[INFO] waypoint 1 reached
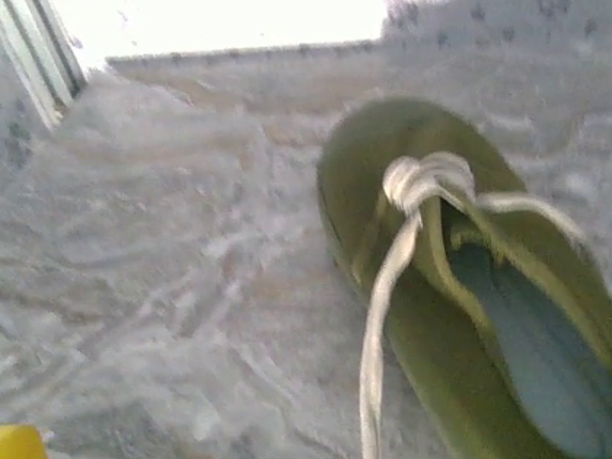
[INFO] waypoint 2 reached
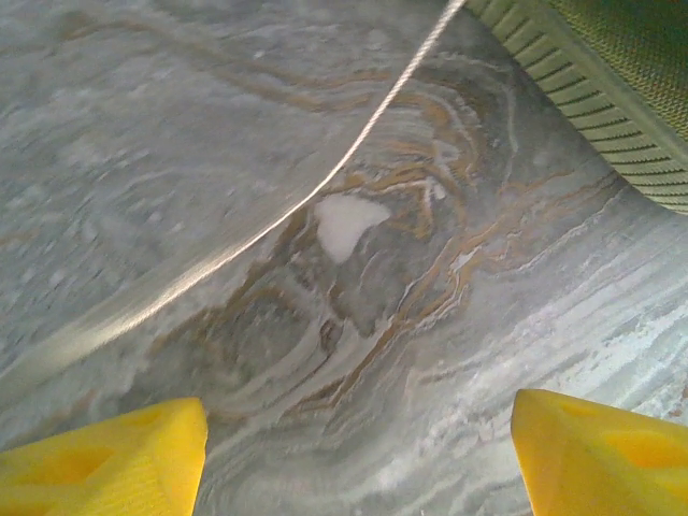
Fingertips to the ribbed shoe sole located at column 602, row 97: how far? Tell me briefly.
That's about 9.5 cm.

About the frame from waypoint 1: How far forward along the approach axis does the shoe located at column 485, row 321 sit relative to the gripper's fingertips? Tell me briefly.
It's 11.5 cm.

